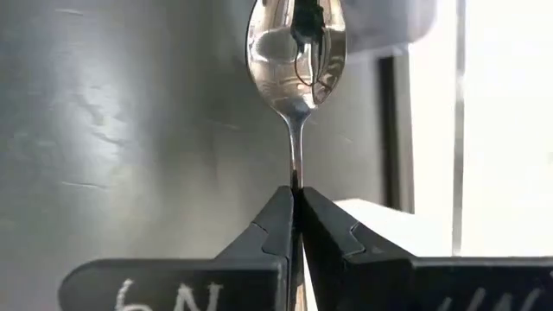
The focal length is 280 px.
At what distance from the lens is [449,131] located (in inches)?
12.59

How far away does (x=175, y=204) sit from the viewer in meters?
0.241

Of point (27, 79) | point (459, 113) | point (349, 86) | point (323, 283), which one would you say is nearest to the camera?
point (323, 283)

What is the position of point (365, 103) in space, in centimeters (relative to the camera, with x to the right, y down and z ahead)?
(9.2, -5.1, 28.2)

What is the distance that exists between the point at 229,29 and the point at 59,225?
20.7 centimetres

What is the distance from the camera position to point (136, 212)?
23.2cm

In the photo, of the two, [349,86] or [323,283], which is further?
[349,86]

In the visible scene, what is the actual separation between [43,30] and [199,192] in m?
0.163

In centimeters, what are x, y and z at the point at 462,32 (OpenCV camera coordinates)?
(21.5, -13.9, 31.8)

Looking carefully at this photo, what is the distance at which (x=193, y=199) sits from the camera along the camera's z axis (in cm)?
24.5

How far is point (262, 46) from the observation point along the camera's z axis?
102mm

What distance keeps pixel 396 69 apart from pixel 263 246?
26.7 cm

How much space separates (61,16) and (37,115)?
73mm

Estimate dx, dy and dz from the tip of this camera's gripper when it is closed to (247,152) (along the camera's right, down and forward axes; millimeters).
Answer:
(-35, -20, 144)

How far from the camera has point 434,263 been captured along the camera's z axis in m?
0.036

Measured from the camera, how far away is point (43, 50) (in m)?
0.198

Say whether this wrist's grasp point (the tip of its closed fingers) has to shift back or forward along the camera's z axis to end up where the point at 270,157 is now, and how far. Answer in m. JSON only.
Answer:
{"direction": "forward", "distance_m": 0.151}

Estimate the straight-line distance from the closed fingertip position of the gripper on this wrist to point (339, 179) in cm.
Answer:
18.5

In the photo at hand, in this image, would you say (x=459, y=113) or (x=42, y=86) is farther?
(x=459, y=113)

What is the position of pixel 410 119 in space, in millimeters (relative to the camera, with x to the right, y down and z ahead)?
(137, -34, 282)

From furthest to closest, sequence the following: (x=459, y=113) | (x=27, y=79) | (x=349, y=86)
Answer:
(x=459, y=113), (x=349, y=86), (x=27, y=79)

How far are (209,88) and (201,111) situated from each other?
0.79 inches

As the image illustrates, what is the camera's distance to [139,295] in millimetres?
34

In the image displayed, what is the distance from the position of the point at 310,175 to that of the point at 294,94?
17.9 centimetres

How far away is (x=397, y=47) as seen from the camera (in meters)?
0.194

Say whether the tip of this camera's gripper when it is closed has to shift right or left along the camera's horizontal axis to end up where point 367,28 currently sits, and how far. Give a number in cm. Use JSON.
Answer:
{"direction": "right", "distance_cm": 5.5}

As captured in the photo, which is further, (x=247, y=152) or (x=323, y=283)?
(x=247, y=152)
